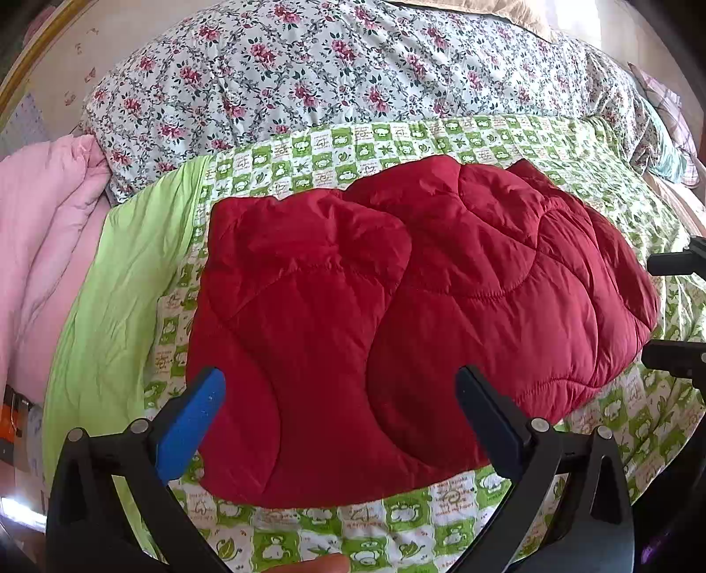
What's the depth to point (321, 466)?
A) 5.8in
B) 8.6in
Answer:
A) 5.8in
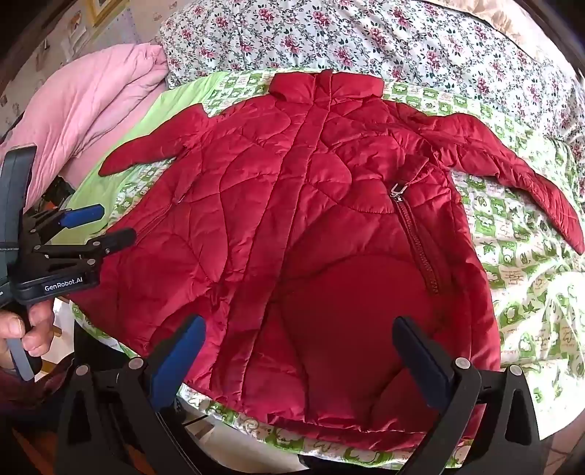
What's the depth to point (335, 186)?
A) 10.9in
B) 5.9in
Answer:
A) 10.9in
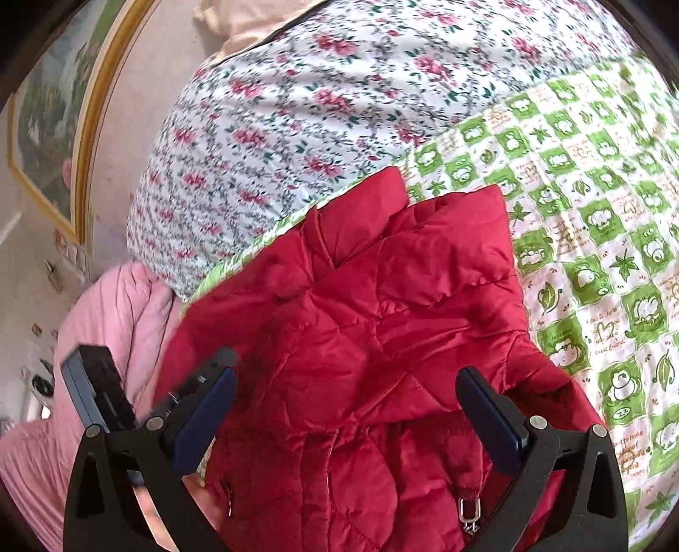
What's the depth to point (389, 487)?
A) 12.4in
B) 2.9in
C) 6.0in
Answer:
C) 6.0in
